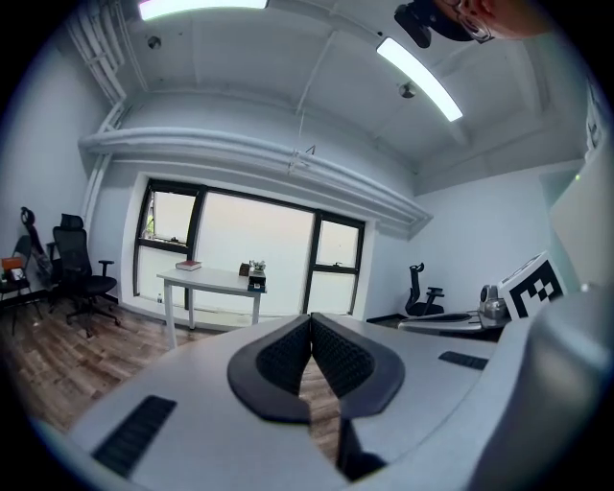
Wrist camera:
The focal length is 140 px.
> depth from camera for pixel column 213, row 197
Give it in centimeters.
Maybe 173.0 cm.
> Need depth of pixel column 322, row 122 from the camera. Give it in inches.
Depth: 71.2 in.
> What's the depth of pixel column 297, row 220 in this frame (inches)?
That's 84.4 in.
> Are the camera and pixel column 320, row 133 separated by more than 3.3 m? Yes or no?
no
